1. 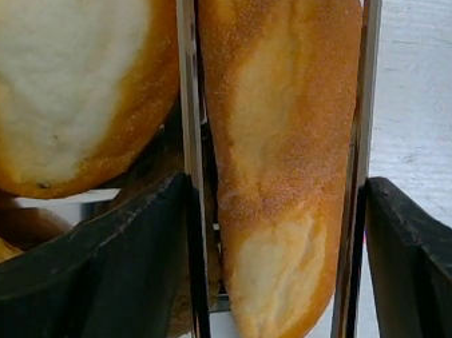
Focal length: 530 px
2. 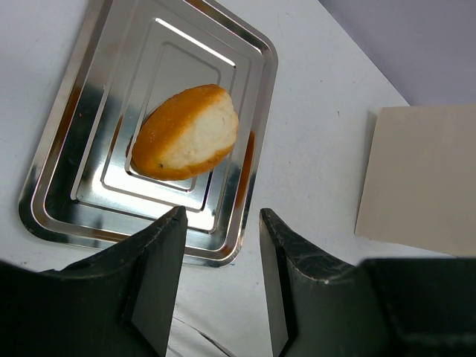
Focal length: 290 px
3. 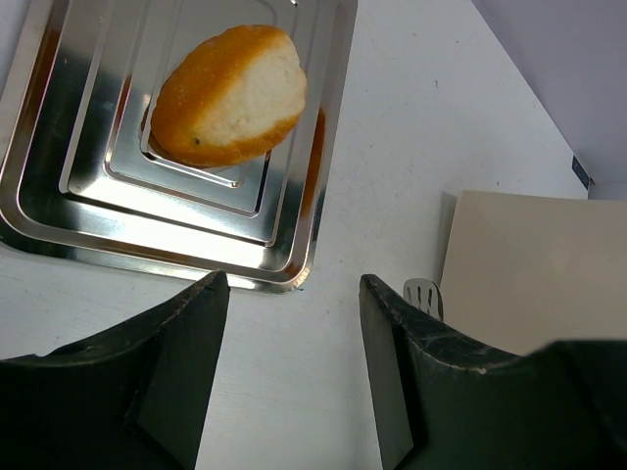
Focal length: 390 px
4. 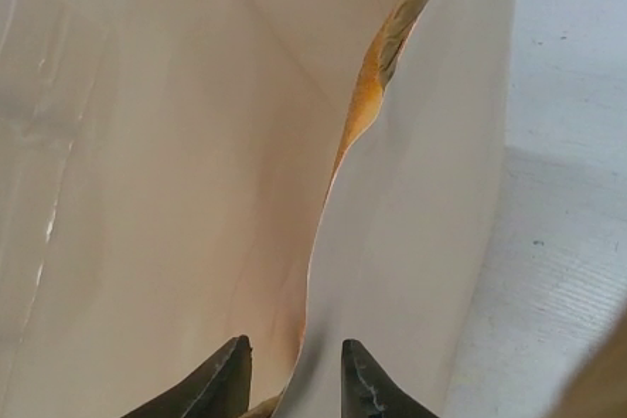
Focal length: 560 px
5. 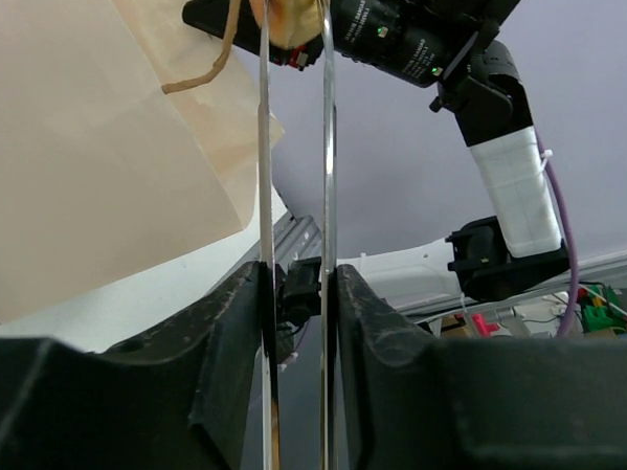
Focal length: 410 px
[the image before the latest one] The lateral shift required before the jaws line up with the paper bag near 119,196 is 3 inches left.
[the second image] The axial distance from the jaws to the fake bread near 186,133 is 6 inches.
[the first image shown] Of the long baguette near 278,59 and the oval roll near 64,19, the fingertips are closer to the long baguette.
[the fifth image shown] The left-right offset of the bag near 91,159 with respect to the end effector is 5 inches left.
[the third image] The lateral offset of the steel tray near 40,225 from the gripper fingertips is 7 inches left.
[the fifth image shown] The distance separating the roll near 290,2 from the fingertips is 8 inches.
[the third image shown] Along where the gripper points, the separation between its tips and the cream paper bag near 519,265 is 7 inches.
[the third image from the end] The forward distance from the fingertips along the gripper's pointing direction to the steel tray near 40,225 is 3 inches.
